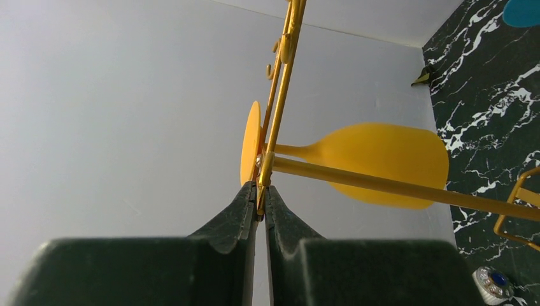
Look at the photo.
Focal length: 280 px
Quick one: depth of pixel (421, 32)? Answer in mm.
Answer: About 570 mm
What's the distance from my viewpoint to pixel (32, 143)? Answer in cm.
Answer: About 39.0 cm
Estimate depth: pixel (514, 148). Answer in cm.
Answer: About 35.3 cm
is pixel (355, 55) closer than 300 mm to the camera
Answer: No
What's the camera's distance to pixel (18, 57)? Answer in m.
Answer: About 0.437 m
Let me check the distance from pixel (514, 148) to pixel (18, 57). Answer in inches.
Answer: About 29.1 in
